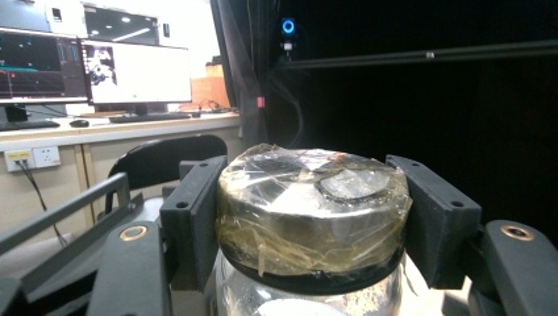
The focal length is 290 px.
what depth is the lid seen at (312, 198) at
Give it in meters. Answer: 0.074 m
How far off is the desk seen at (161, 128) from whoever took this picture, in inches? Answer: 62.2 in
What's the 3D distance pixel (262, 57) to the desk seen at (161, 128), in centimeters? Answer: 68.5 cm
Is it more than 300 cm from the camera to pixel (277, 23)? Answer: nope
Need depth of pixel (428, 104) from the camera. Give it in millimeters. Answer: 1234 mm
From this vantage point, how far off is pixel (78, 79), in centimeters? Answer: 152.7 cm
